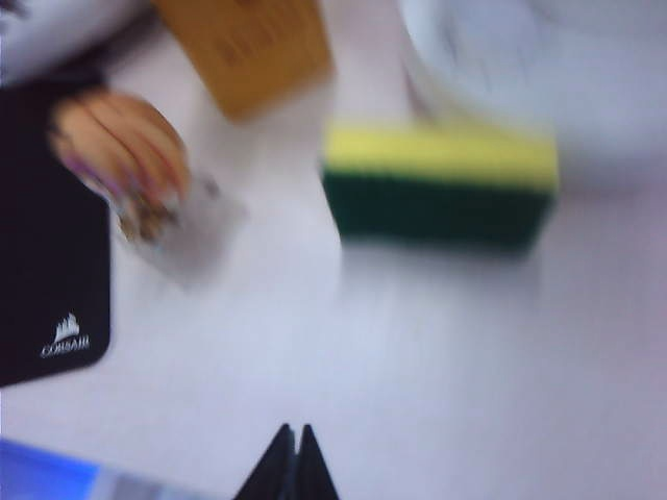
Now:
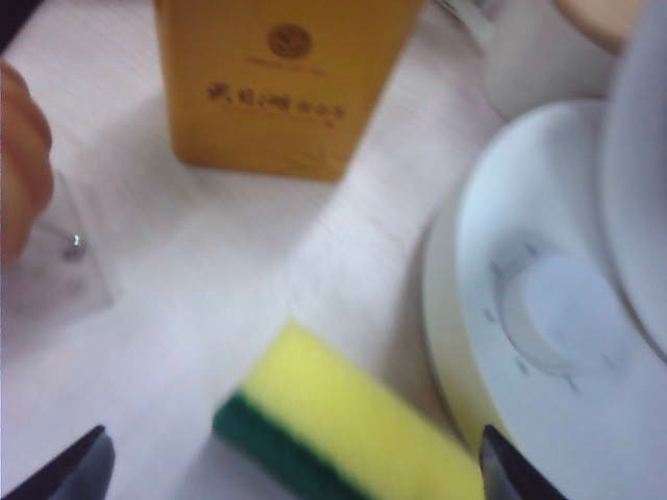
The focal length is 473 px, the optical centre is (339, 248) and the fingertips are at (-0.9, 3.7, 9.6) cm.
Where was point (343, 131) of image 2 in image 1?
[311, 33]
